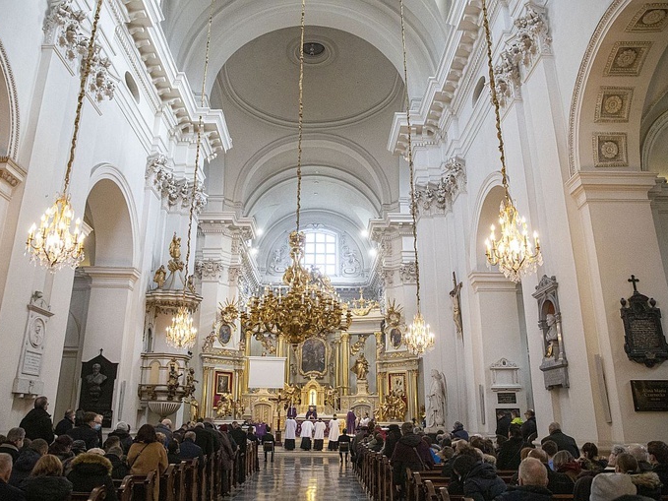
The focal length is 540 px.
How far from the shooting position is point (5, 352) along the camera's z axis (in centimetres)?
667

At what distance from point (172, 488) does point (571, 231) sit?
5.78m

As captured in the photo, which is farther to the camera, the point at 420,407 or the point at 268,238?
the point at 268,238

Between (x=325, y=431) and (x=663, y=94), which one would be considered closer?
(x=663, y=94)

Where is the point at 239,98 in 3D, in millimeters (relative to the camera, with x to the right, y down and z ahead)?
(-3798, -6083, 21720)

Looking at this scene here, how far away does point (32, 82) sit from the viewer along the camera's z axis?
24.3 ft

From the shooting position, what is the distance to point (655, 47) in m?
6.95

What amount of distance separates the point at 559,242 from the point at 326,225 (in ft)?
86.3

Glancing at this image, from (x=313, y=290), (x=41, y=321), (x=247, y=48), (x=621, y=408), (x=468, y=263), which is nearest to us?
(x=621, y=408)

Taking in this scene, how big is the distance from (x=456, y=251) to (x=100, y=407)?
8.45 m

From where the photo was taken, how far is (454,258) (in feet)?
43.7

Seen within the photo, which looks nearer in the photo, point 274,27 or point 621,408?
point 621,408

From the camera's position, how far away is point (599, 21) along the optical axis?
6705 millimetres

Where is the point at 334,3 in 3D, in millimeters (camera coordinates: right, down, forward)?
(-6, -7207, 15874)

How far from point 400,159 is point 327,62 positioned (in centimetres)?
485

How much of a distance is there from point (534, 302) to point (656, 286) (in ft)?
6.18

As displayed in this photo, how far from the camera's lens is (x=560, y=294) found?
7470mm

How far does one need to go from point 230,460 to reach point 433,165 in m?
9.04

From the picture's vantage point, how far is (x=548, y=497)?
3.23 m

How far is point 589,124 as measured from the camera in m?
7.35

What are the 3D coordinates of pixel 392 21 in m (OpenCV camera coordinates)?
(1.62, -6.41, 15.25)

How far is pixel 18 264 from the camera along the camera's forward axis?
6.90m

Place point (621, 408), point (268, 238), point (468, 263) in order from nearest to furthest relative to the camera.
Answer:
point (621, 408) → point (468, 263) → point (268, 238)
